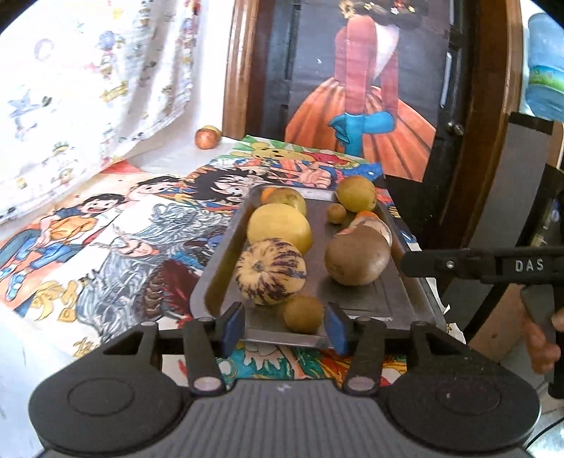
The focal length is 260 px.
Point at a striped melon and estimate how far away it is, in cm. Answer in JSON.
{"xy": [270, 271], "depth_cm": 17.8}
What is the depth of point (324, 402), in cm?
5.2
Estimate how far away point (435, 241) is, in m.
1.049
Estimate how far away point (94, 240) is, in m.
0.239
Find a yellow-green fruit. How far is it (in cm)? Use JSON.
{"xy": [356, 194], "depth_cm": 34.1}
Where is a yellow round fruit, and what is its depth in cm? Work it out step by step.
Location: (279, 229)
Opposite edges: (248, 220), (311, 232)
Size in the image = sqrt((311 - 248)^2 + (232 - 220)^2) = 64 px
Real size ≈ 5.9 cm
Depth = focal length * real size / size in the image = 260 * 5.9 / 64 = 24.0 cm
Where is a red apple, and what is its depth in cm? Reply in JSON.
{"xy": [207, 137], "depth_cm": 62.8}
